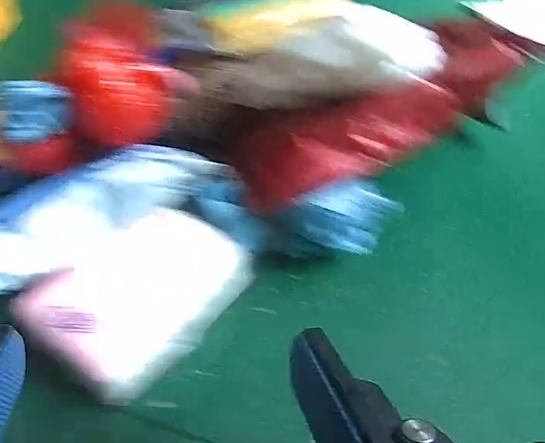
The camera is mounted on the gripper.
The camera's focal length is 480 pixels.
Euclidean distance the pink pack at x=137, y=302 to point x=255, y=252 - 6cm
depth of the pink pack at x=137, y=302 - 17cm
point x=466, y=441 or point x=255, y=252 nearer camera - point x=466, y=441
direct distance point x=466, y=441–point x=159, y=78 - 20cm
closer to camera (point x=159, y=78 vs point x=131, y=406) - point x=131, y=406
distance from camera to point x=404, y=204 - 24cm
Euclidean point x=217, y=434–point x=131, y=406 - 3cm
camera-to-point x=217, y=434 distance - 16cm
